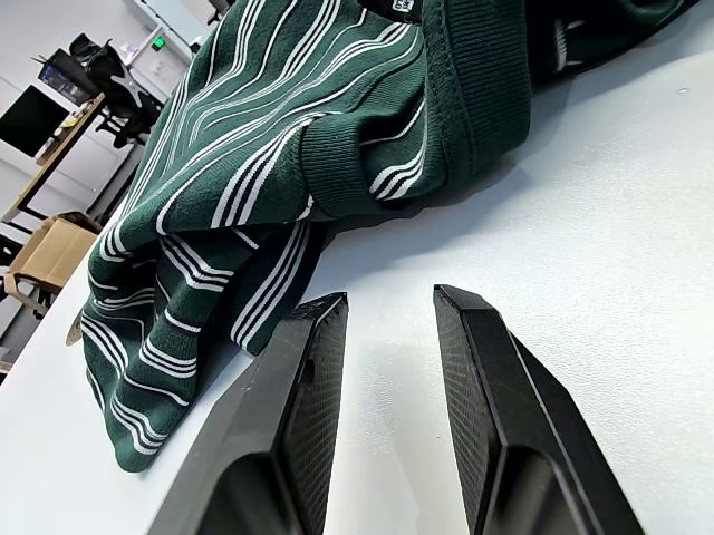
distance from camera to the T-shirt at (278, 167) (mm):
137
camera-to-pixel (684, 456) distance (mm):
77
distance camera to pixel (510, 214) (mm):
133
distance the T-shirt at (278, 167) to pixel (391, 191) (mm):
47
